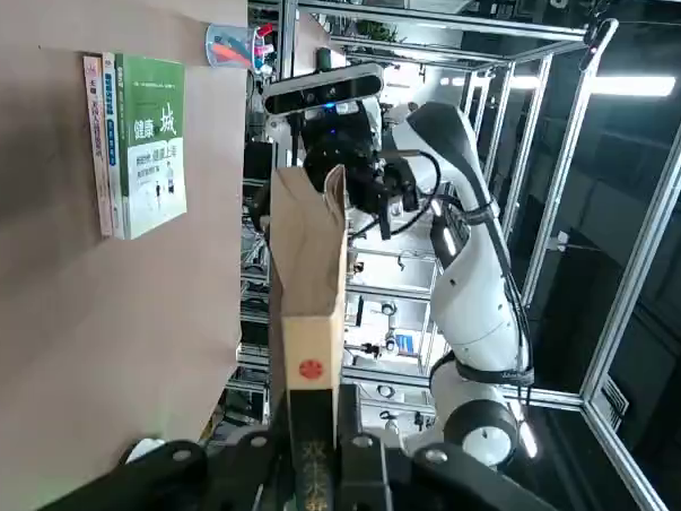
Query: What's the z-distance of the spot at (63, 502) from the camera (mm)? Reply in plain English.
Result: The distance between the lens and the spot at (63, 502) is 87 millimetres.
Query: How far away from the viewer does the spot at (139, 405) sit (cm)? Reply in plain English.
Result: The spot at (139, 405) has a depth from the camera of 78 centimetres.
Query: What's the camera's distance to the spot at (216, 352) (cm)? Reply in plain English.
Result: The estimated depth of the spot at (216, 352) from the camera is 120 centimetres.
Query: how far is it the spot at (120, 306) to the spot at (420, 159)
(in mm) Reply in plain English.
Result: Measured in 3D, the distance from the spot at (120, 306) to the spot at (420, 159) is 505 millimetres.
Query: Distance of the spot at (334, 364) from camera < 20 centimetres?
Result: yes
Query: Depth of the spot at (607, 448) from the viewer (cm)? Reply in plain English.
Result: The z-distance from the camera to the spot at (607, 448) is 121 centimetres.
